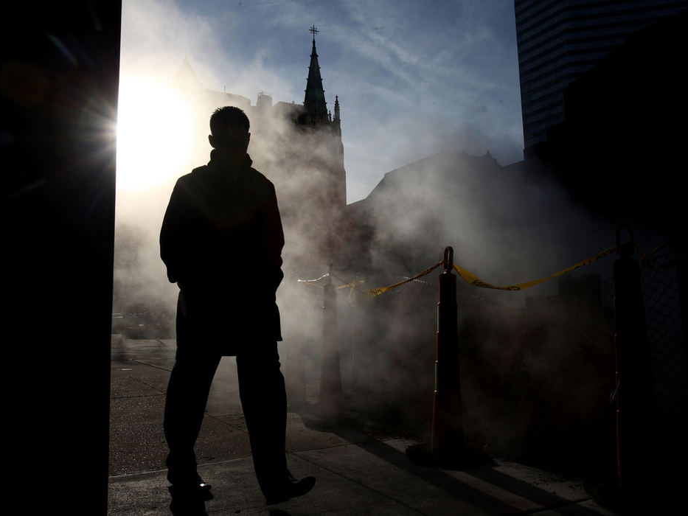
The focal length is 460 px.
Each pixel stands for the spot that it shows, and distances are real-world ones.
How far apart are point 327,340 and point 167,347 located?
688 cm

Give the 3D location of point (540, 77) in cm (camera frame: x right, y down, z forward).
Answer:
(3122, -2871, 7375)

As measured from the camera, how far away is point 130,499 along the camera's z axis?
6.22 feet

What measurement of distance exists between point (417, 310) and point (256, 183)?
323cm

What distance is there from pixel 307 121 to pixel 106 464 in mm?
31651

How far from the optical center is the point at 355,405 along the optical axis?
14.2 ft

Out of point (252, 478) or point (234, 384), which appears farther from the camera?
point (234, 384)

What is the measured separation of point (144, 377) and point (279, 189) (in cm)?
400

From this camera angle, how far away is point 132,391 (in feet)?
14.6

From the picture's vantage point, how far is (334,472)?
231cm

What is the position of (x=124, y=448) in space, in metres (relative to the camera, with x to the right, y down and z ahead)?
(-1.28, 1.11, 2.69)

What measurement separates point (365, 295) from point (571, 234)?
479 centimetres

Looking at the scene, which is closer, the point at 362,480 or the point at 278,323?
the point at 278,323

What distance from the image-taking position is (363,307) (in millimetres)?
5924

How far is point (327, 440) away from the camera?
2966 millimetres

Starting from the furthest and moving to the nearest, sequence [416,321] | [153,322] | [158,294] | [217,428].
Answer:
[153,322] → [158,294] → [416,321] → [217,428]

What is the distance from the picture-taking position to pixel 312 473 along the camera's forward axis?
2.28 meters

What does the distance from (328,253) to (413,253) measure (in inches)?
86.1

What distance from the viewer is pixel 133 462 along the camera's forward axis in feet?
7.99

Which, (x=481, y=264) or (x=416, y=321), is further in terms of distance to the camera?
(x=481, y=264)

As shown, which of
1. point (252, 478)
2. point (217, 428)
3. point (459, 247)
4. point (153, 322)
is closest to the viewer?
point (252, 478)

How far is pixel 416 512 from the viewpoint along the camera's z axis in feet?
5.99

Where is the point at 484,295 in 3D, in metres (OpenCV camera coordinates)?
(2.84, 0.77, 9.38)
